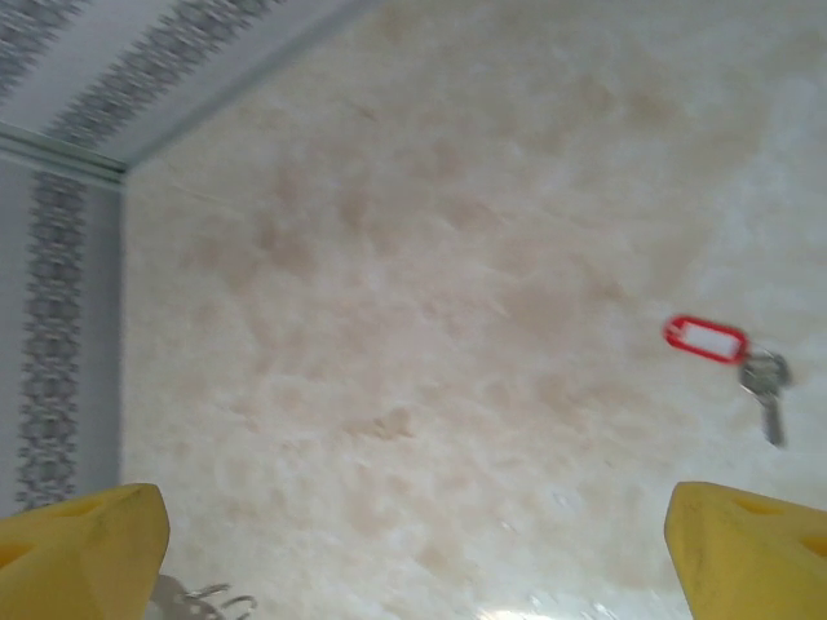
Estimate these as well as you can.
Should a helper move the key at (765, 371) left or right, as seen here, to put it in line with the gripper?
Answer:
left
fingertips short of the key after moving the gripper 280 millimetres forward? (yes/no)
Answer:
No
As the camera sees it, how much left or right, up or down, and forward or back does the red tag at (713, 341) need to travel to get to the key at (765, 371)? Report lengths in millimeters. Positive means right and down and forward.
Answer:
22, 17, -17
